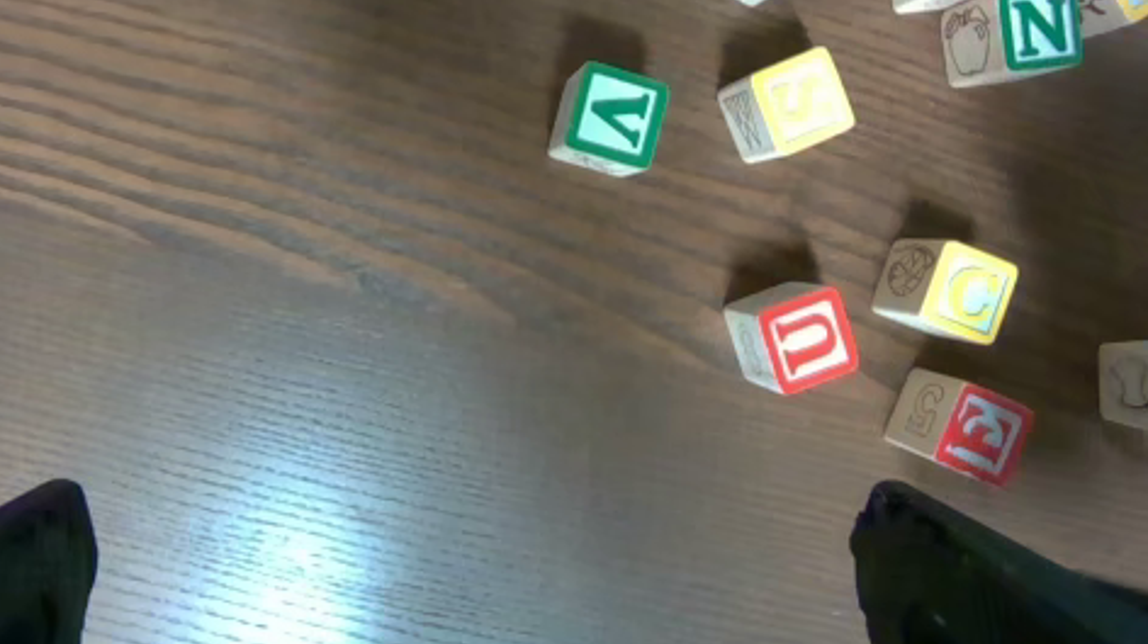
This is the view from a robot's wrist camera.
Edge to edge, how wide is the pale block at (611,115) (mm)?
33 mm
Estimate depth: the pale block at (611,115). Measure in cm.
26.3 cm
